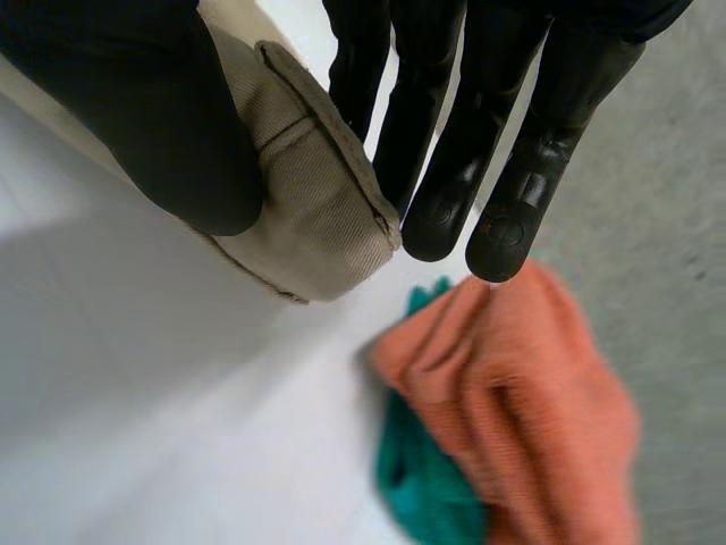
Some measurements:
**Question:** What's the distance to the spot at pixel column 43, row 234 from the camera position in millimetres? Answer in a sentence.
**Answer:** I'd say 170 mm.

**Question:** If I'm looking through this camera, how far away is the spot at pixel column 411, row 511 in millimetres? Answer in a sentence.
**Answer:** That's 265 mm.

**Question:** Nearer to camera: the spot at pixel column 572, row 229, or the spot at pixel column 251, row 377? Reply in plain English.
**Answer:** The spot at pixel column 251, row 377, by the look of it.

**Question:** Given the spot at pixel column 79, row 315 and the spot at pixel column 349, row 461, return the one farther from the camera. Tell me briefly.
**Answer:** The spot at pixel column 349, row 461, by depth.

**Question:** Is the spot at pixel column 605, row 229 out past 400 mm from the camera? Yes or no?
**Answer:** yes

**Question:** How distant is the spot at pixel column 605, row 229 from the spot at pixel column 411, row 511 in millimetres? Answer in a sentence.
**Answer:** My estimate is 464 mm.

